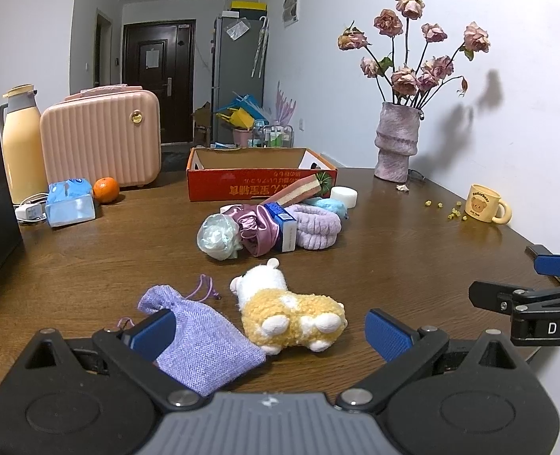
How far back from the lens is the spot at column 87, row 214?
19.5 inches.

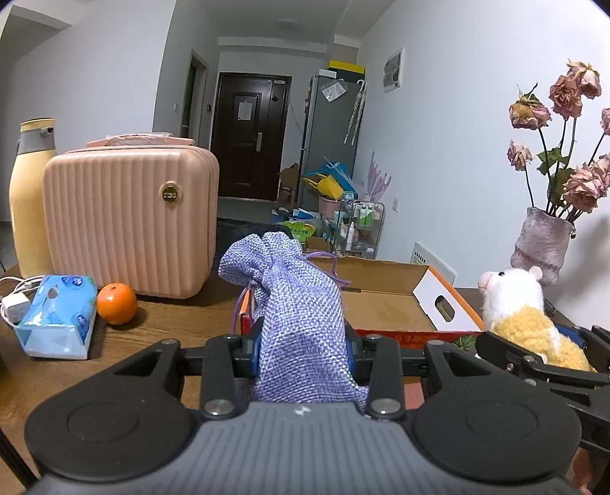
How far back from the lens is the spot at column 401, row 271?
20.8 inches.

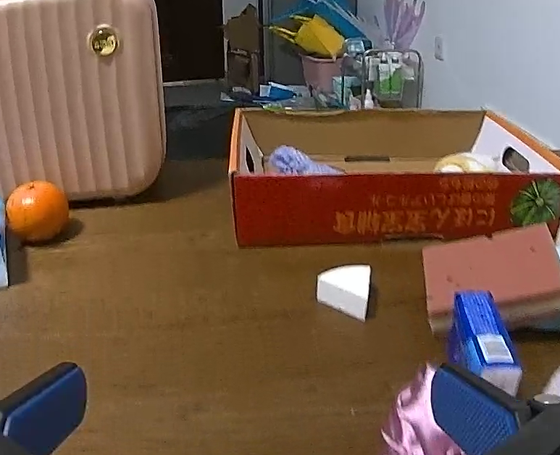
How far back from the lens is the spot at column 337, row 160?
26.7 inches.

